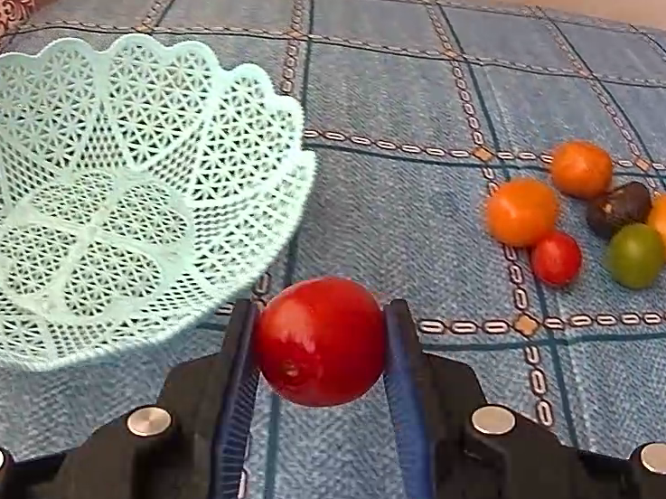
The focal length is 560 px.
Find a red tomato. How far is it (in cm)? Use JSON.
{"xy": [320, 338], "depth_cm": 10.9}
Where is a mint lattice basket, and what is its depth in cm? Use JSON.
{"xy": [59, 211], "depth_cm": 27.3}
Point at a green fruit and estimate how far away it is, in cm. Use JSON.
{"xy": [636, 253], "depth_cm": 25.6}
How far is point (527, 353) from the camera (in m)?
0.24
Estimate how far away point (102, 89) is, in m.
0.32
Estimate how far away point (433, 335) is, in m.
0.24
